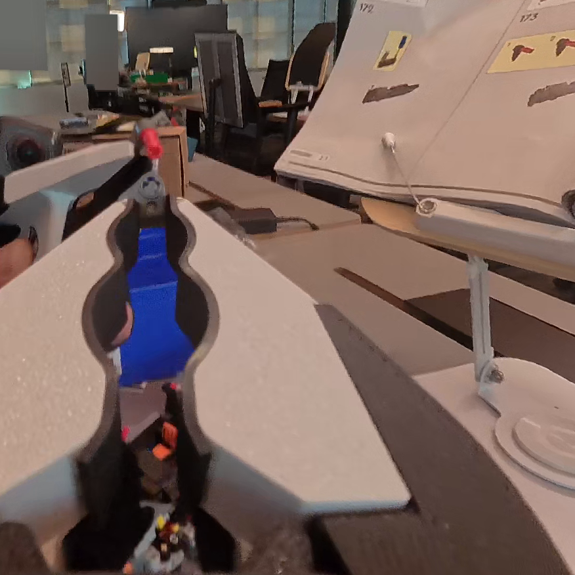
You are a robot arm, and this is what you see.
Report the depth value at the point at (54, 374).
7.4 centimetres
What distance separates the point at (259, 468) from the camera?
7.0 centimetres
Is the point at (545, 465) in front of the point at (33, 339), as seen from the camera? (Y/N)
N
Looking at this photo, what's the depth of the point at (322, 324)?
9.6 centimetres
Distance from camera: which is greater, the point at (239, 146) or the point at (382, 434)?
the point at (239, 146)
